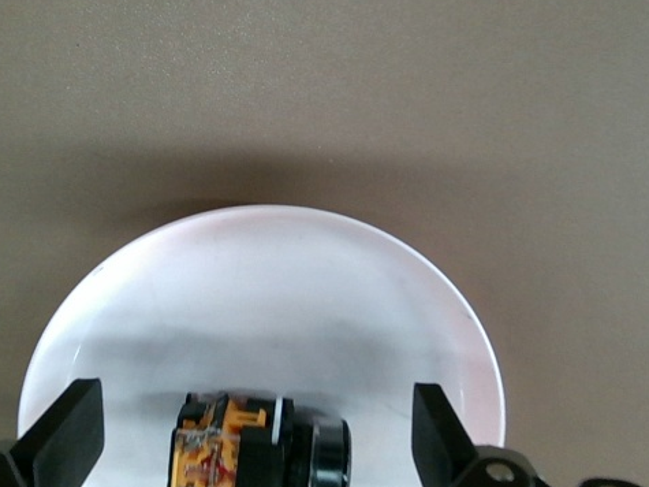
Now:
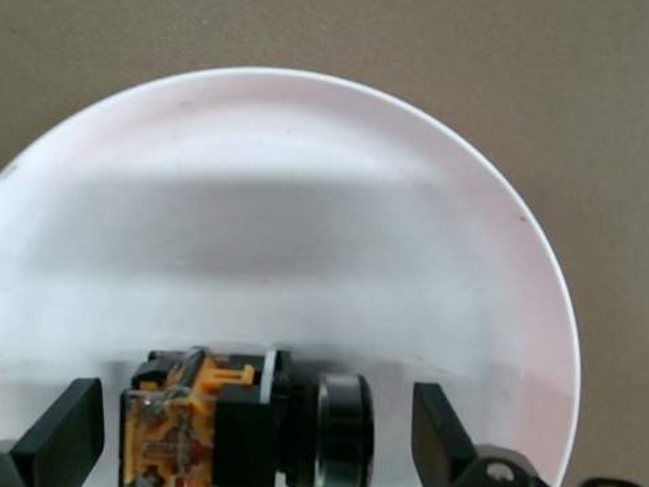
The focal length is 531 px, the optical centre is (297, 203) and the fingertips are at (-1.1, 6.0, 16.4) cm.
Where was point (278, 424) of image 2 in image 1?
[284, 458]
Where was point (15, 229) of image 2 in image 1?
[98, 308]
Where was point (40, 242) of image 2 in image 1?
[114, 317]
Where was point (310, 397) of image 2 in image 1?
[307, 436]
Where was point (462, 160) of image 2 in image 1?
[425, 271]
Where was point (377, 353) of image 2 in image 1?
[357, 401]
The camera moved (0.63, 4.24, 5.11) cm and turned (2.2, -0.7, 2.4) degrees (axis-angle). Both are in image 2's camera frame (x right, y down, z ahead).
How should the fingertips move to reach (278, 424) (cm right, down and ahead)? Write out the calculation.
Match in image 1: (284, 458)
Lens distortion: small
With the camera's turn undone = (284, 458) rotated by (-2.2, 0.7, -2.4) degrees = (302, 484)
Shift in y = 484 - 424 = 60 px
Pixels from centre = 484 - 203 = 281 px
Depth = (focal length * move down - pixels from centre * move ahead) / shift = (531 * 4.24 - 281 * 5.11) / 60 = (2251.44 - 1435.91) / 60 = 815.53 / 60 = 13.6 cm
Right of the camera = (x - centre x) * depth / focal length = (278 - 297) * 13.6 / 531 = -0.5 cm
Down from the camera = (y - centre y) * depth / focal length = (424 - 203) * 13.6 / 531 = 5.7 cm
Offset = (right, down, depth) - fingertips = (-0.5, 5.7, 13.6) - (-1.1, 6.0, 16.4) = (0.6, -0.3, -2.8) cm
Would closing now pinch that exact spot? maybe
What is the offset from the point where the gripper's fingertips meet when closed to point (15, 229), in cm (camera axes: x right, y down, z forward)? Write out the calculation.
Match in image 1: (98, 308)
Lens distortion: small
With the camera's turn undone = (98, 308) rotated by (-2.2, 0.7, -2.4) degrees = (109, 337)
Shift in y = 337 - 229 = 108 px
Pixels from centre = 337 - 203 = 134 px
Depth = (focal length * move down - pixels from centre * move ahead) / shift = (531 * 4.24 - 134 * 5.11) / 108 = (2251.44 - 684.74) / 108 = 1566.7 / 108 = 14.5 cm
Right of the camera = (x - centre x) * depth / focal length = (15 - 297) * 14.5 / 531 = -7.7 cm
Down from the camera = (y - centre y) * depth / focal length = (229 - 203) * 14.5 / 531 = 0.7 cm
Offset = (right, down, depth) - fingertips = (-7.7, 0.7, 14.5) - (-1.1, 6.0, 16.4) = (-6.6, -5.3, -1.9) cm
Would closing now pinch that exact spot? no
